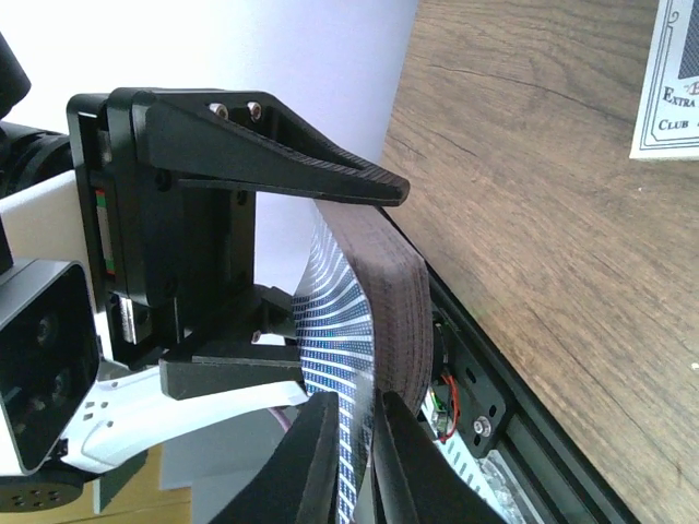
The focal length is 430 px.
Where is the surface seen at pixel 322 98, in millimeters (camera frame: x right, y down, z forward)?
(-32, -212, 553)

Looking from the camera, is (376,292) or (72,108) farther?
(72,108)

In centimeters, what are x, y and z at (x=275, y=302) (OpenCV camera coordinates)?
(-3.2, 1.8, 19.2)

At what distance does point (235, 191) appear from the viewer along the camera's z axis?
0.540 ft

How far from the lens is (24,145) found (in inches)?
6.62

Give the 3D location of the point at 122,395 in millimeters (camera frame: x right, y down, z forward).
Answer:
(-186, 111, 350)

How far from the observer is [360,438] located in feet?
0.31

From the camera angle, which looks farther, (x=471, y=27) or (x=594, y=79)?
(x=471, y=27)

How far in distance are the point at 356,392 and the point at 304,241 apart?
0.58 meters

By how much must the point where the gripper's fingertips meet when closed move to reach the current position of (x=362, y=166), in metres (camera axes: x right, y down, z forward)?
(0.003, -0.066, 0.044)

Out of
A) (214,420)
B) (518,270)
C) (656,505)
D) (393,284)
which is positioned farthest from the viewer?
(214,420)

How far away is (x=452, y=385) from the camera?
0.37 meters

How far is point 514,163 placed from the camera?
1.061 ft

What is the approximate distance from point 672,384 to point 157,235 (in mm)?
249

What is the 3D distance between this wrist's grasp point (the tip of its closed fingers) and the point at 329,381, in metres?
0.02

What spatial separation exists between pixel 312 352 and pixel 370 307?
49 mm

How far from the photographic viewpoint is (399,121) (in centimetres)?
50.7

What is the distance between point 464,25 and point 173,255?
1.180ft

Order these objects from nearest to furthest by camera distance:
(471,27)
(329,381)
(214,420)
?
(329,381)
(214,420)
(471,27)

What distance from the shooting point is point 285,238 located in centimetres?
65.5

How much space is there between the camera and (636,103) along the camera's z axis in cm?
23.4

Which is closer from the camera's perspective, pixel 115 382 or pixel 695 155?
pixel 695 155

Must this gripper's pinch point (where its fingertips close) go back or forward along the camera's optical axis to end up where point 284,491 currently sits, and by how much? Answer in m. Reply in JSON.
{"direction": "back", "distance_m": 0.041}

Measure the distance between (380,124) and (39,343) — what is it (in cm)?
55.0

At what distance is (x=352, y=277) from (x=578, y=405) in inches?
9.54

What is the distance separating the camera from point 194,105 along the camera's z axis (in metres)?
0.12

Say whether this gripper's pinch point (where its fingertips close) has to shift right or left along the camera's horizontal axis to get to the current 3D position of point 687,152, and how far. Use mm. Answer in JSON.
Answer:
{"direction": "right", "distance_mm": 153}
